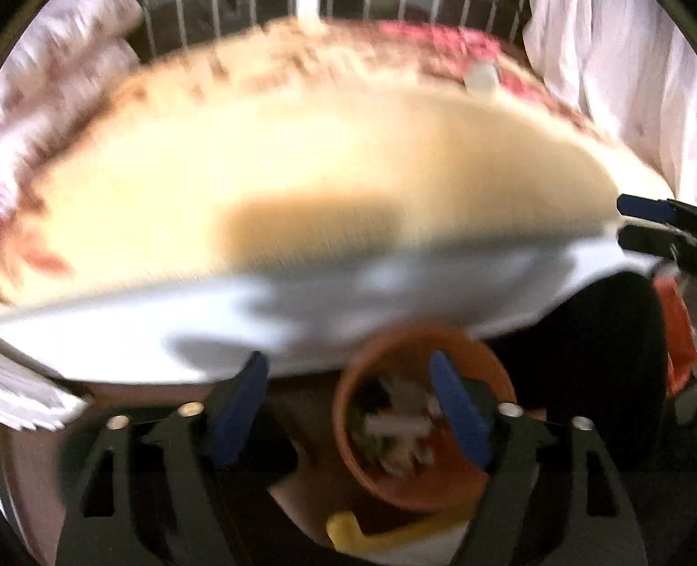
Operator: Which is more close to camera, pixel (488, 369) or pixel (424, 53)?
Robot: Pixel (488, 369).
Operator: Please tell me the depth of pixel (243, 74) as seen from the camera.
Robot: 26.0 cm.
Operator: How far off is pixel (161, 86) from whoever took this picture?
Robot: 25.0 cm.
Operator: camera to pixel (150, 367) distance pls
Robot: 37.0 cm.
